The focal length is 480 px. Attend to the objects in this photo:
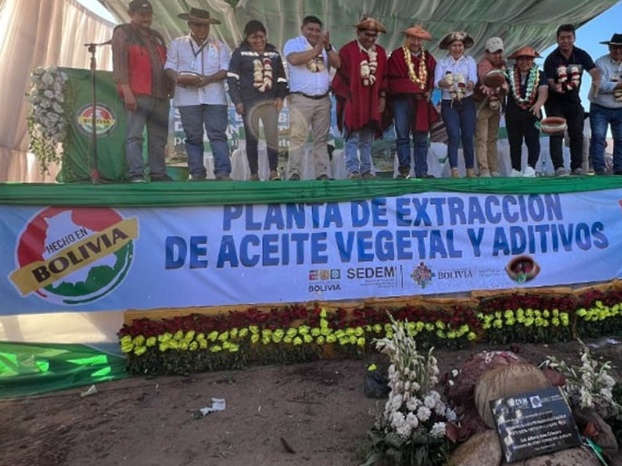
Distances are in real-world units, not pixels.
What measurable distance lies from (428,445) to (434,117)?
13.0 ft

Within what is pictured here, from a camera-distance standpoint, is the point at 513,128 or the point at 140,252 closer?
the point at 140,252

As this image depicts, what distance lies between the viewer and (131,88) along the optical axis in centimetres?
521

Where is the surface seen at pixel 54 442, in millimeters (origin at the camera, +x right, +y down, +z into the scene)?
(-1624, 1360, 3505)

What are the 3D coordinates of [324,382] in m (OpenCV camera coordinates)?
(0.13, 1.22, 4.01)

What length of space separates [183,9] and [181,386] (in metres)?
6.07

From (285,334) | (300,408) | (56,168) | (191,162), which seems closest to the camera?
(300,408)

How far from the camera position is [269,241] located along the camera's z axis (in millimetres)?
4628

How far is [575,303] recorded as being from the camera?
4.56m

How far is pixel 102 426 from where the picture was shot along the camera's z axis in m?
3.65

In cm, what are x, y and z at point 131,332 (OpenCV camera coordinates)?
(-145, 83, 436)

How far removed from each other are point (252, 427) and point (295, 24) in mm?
6418

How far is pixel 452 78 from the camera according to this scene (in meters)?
5.24

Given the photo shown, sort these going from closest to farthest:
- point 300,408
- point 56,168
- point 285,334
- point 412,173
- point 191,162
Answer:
point 300,408 → point 285,334 → point 191,162 → point 412,173 → point 56,168

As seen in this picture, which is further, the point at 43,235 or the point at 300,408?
the point at 43,235

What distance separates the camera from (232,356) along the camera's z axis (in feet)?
14.5

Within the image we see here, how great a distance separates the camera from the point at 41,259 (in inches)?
180

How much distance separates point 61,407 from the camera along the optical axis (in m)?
4.07

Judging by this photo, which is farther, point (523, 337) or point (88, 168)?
point (88, 168)

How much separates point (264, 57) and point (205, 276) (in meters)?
2.39

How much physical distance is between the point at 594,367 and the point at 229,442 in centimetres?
245

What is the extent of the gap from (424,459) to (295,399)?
1.40m

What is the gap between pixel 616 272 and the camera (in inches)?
193
